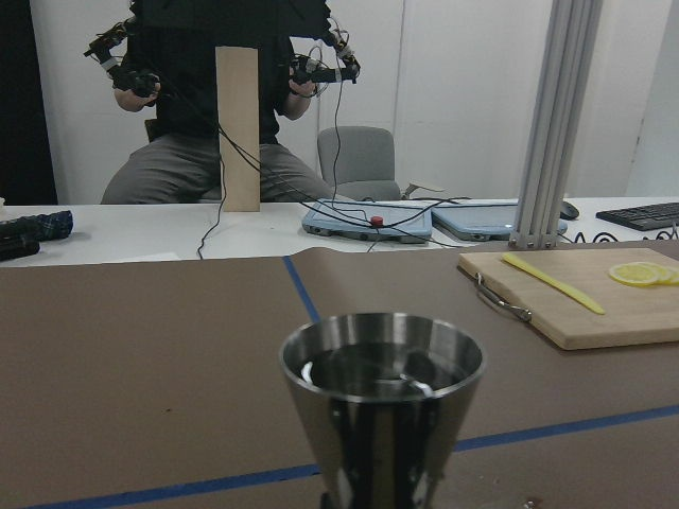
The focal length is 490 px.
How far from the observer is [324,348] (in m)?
0.134

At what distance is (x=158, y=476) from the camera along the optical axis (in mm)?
318

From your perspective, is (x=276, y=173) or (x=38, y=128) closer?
(x=276, y=173)

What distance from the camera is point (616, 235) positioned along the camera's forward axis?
1257 mm

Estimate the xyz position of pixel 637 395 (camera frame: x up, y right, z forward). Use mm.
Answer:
(-121, 260, 431)

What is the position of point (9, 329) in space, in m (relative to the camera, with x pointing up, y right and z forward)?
(-0.070, -0.321, 0.476)

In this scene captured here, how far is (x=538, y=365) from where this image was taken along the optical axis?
1.537 ft

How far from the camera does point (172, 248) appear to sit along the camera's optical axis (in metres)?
1.003

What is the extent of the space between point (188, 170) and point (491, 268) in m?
1.066

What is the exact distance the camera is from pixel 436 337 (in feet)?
0.429

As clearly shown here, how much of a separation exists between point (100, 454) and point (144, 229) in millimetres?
840

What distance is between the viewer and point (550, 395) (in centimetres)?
42.4

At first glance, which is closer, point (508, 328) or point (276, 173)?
point (508, 328)

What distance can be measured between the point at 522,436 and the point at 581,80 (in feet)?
1.787

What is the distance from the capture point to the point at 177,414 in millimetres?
375

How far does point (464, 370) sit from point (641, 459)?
1.067 ft

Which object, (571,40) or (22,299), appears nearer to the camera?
(22,299)

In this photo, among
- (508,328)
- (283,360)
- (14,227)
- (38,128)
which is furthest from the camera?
(38,128)

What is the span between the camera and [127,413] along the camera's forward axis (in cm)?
37.3

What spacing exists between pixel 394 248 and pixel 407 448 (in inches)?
38.26

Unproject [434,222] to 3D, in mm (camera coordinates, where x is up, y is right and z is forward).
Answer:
(89, 239, 1251)

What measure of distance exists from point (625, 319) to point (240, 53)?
0.985m

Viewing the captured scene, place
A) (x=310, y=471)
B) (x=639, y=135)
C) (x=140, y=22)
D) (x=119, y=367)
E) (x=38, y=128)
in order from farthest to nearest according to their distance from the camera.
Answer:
(x=639, y=135) → (x=38, y=128) → (x=140, y=22) → (x=119, y=367) → (x=310, y=471)
